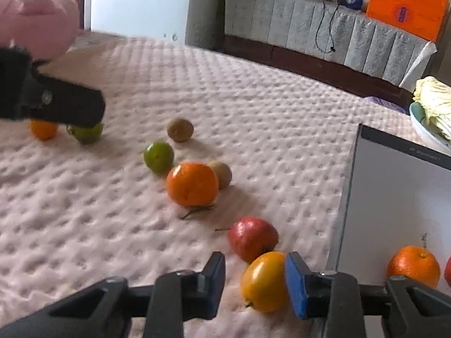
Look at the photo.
<question>With y measured upward from the image's bottom edge, is the y of the red apple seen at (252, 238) less than the y of the pink plush toy?</question>
<answer>Yes</answer>
<question>If I put my fingers on the right side of the pink plush toy, from the camera's view, are they between the pink plush toy and the red apple?</question>
<answer>Yes</answer>
<question>Which would a lidar pulse from the camera bounce back from later: the pink plush toy or the red apple?</question>
<answer>The pink plush toy</answer>
<question>Placing cropped thumbnails of the red apple and the pink plush toy side by side in their original left-to-right order, which would be at the left end, the pink plush toy or the red apple?</question>
<answer>The pink plush toy</answer>
<question>If you ran a tape measure from the lens to each object, which of the pink plush toy or the orange seen at (190, 182) would give the larger reading?</question>
<answer>The pink plush toy</answer>
